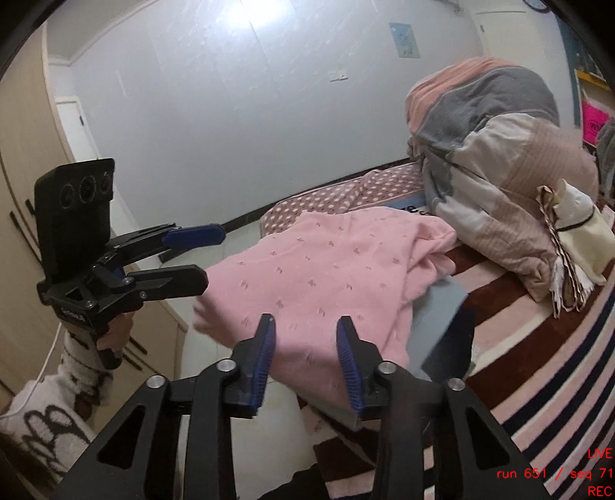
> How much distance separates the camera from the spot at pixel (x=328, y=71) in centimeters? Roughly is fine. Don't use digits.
One hundred fifty-one centimetres
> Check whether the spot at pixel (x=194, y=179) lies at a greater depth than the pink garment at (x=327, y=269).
Yep
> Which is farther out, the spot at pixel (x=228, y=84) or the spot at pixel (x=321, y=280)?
The spot at pixel (x=228, y=84)
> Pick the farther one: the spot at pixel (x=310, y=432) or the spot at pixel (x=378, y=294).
The spot at pixel (x=310, y=432)
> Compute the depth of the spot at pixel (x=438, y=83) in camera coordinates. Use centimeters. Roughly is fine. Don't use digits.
Forty-six centimetres
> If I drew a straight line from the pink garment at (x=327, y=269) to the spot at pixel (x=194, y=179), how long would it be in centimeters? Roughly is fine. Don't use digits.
One hundred ninety-one centimetres
